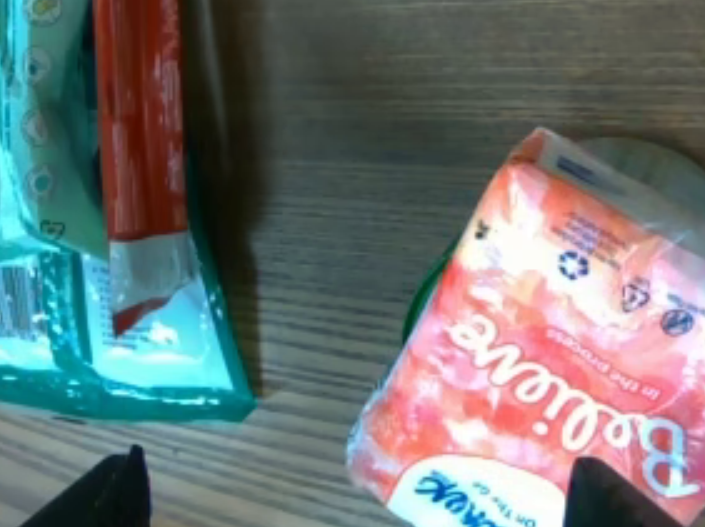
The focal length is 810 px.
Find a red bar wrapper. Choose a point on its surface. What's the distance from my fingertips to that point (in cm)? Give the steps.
Where the fingertips would meet: at (352, 495), depth ≈ 9.5 cm
Red bar wrapper: at (136, 48), depth ≈ 24.6 cm
Ahead = object depth − fingertip depth = 24.6 − 9.5 = 15.1 cm
Right of the fingertips ≈ -6.6 cm
Down from the fingertips ≈ -8.0 cm
Total distance = √(ahead² + right² + down²) = √(15.1² + (-6.6)² + (-8.0)²) = 18.3 cm
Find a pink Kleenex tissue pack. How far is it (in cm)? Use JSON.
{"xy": [588, 350], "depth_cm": 12.5}
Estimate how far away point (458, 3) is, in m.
0.231
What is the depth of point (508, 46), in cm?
22.8
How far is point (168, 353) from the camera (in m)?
0.299
